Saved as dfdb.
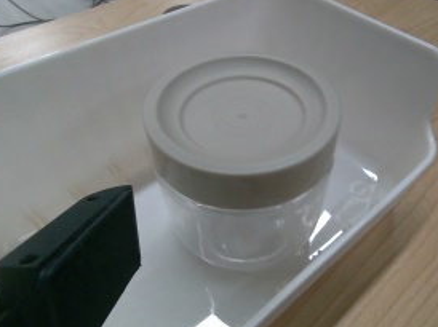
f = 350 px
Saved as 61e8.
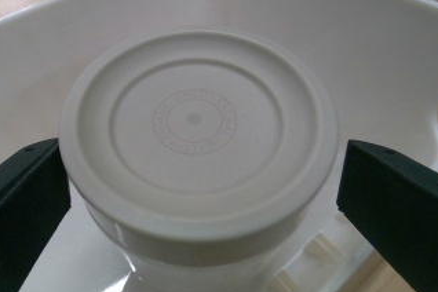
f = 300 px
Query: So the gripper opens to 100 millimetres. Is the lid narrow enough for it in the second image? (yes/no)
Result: yes
